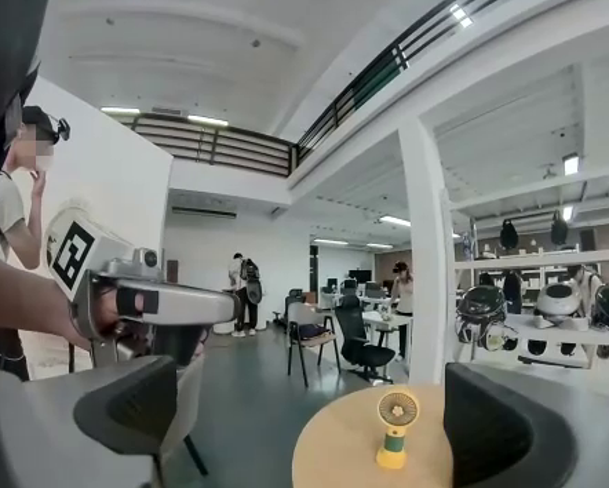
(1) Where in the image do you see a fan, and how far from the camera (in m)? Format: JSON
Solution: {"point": [396, 428], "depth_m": 0.28}
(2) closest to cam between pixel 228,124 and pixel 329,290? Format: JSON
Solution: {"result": "pixel 228,124"}
